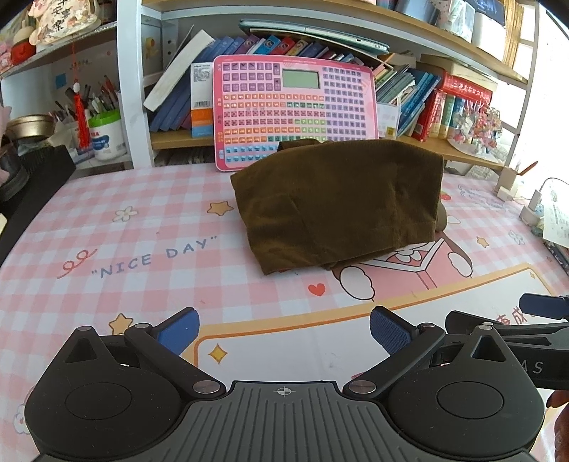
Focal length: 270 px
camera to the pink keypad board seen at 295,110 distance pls Depth: 42.7 cm.
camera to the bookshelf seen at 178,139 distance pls Depth: 44.6 cm.
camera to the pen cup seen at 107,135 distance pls Depth: 42.9 cm.
